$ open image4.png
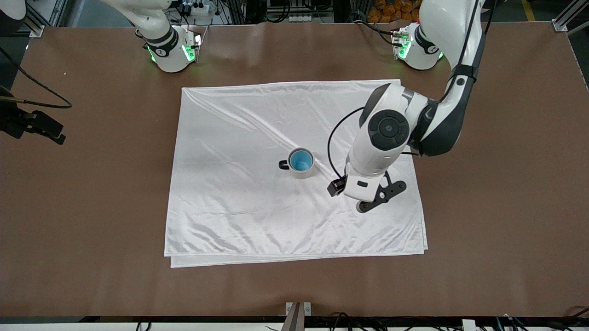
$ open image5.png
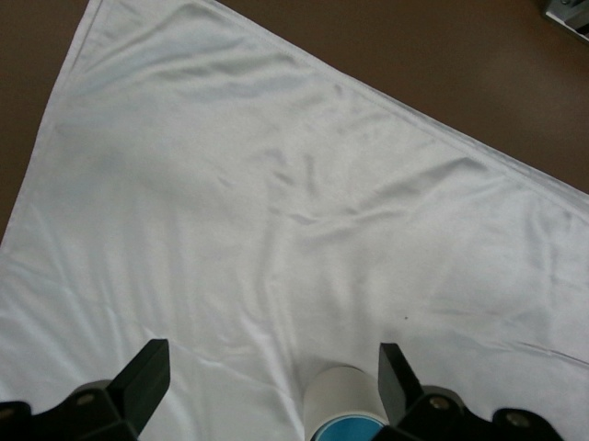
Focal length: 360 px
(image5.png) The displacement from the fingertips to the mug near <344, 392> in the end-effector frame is 5.9 cm to the right, 12.9 cm down and 19.1 cm forward.
